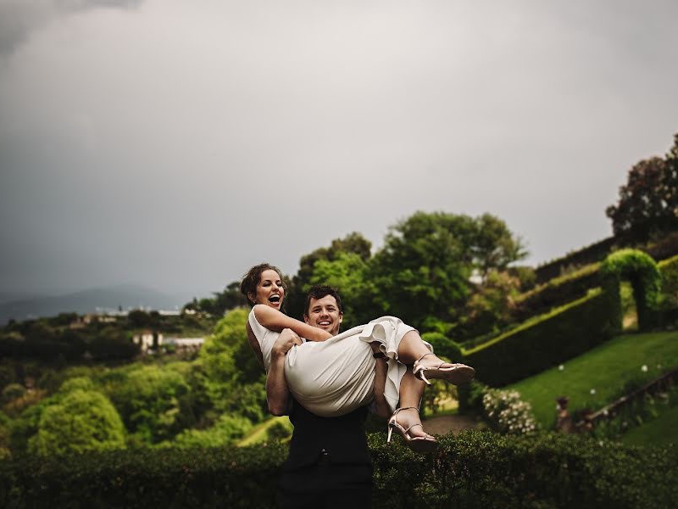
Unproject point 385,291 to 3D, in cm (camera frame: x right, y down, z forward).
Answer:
(253, 202, 2840)

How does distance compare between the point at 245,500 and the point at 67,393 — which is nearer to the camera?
the point at 245,500

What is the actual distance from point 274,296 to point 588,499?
3.90 m

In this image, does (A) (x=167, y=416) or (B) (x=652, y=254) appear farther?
(A) (x=167, y=416)

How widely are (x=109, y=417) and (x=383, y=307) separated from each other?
1441 cm

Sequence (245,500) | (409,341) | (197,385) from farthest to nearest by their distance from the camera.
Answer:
(197,385)
(245,500)
(409,341)

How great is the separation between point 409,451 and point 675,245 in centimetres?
2390

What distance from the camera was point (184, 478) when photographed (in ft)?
23.3

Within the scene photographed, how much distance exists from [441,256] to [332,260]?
16373 millimetres

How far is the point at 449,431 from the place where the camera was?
16.0ft

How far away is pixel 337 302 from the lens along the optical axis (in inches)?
125

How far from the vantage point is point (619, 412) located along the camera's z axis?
34.3 ft

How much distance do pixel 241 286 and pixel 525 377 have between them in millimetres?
15007

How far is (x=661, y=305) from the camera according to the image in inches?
643

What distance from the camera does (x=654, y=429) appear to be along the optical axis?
357 inches

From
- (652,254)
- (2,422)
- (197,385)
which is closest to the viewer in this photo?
(652,254)

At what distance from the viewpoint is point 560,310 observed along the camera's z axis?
17.0 m

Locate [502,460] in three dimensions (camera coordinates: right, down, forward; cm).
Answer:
(157, 196, 493)

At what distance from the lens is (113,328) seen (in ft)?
247

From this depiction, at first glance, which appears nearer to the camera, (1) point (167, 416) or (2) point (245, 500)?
(2) point (245, 500)

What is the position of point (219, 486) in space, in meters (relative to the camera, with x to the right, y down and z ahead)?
(-1.61, 3.14, 7.06)

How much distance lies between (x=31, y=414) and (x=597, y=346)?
29.7 m

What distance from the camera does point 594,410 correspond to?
11378 mm
